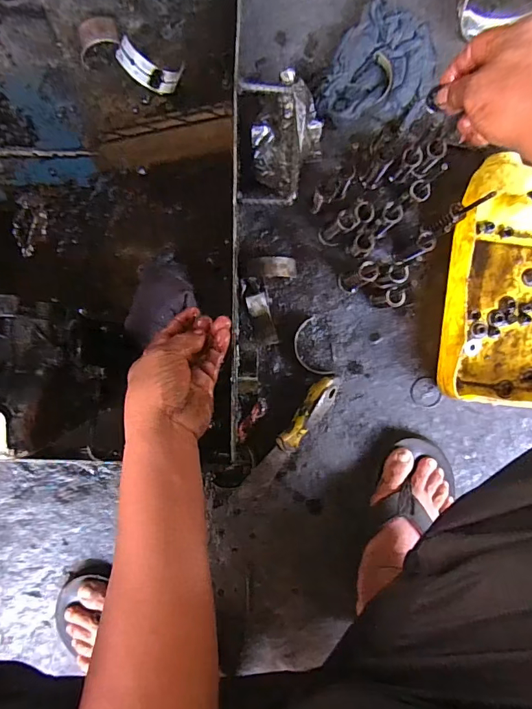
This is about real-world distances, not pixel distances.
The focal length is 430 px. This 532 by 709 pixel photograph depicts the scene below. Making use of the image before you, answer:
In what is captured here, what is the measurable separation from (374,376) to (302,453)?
135mm

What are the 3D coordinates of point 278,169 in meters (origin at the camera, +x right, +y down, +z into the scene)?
(0.014, -0.217, 0.528)

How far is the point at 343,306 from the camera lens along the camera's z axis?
1.824ft

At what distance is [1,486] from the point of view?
1.754 feet

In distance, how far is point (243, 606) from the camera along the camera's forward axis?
0.558 meters

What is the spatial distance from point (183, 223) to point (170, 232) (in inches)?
0.79

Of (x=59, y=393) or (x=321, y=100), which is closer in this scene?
(x=59, y=393)

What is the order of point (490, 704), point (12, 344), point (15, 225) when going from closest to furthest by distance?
point (490, 704) → point (12, 344) → point (15, 225)

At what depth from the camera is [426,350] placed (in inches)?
21.80

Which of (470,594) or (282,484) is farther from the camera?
(282,484)

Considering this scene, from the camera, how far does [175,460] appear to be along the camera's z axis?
1.040 feet

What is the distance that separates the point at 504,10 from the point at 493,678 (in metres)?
0.687

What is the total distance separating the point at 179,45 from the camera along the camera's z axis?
528 millimetres

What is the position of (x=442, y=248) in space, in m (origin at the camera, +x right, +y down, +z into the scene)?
(0.218, -0.130, 0.550)

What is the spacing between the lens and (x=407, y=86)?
53.9 centimetres

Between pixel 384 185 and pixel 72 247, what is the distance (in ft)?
1.272

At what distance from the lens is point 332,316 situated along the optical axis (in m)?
0.555

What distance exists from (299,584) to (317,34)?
69.2 cm

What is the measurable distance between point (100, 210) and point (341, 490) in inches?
17.72

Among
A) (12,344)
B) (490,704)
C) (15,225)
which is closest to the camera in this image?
(490,704)

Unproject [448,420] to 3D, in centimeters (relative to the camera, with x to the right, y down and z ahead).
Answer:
(23.4, 8.6, 55.7)

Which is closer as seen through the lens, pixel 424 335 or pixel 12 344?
pixel 12 344

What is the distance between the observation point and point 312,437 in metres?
0.551
